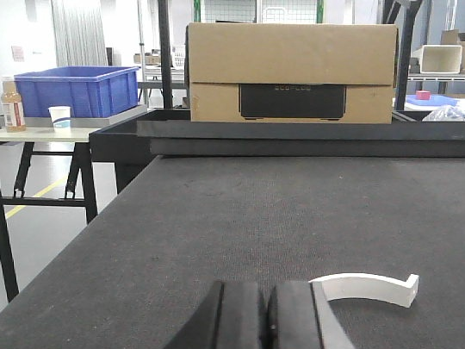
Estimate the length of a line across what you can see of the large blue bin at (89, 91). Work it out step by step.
True size ≈ 44.1 cm
Opposite edges: (19, 91), (137, 91)
Size in the image = 137 - 19 = 118 px
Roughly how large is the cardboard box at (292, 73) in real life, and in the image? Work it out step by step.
True size ≈ 45.5 cm
Opposite edges: (188, 72), (394, 74)
Size in the image = sqrt((394 - 188)^2 + (74 - 72)^2) = 206 px
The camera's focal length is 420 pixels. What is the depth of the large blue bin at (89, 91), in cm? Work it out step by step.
Depth = focal length * true size / size in the image = 420 * 44.1 / 118 = 157.0 cm
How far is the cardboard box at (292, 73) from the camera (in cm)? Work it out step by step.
Depth = focal length * true size / size in the image = 420 * 45.5 / 206 = 92.8 cm
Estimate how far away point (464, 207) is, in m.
0.671
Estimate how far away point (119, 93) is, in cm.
163.3
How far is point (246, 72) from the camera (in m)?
0.937
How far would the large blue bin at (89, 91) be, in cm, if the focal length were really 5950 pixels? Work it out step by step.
Depth = focal length * true size / size in the image = 5950 * 44.1 / 118 = 2223.7 cm
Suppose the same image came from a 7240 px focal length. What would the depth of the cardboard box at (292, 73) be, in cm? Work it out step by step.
Depth = focal length * true size / size in the image = 7240 * 45.5 / 206 = 1599.1 cm
